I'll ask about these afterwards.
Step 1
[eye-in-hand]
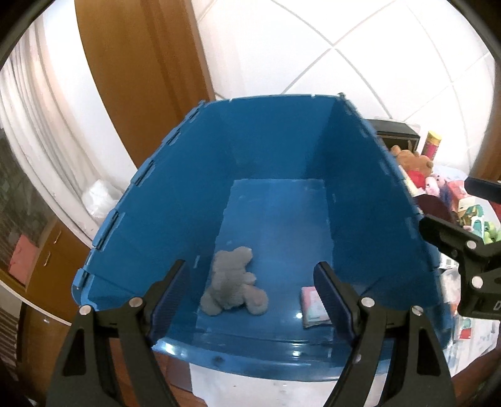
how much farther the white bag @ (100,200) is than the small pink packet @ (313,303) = 51.3cm.
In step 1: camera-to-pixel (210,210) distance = 49.9cm.
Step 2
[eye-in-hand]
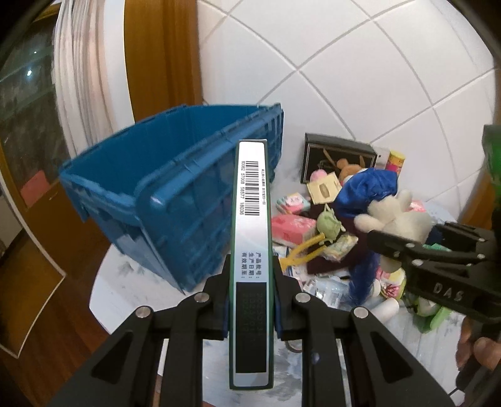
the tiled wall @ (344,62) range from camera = 49.5cm.
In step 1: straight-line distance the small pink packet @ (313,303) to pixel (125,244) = 35.2cm.
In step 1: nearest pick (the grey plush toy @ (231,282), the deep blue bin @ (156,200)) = The deep blue bin.
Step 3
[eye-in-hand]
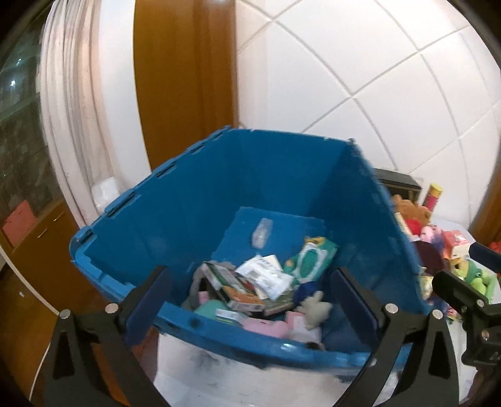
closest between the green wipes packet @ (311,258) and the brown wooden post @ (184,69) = The green wipes packet.
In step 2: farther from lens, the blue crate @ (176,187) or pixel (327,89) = Pixel (327,89).
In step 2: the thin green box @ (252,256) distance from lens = 9.0cm.
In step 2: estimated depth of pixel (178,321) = 6.3cm.
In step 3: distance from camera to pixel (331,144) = 51.6cm.
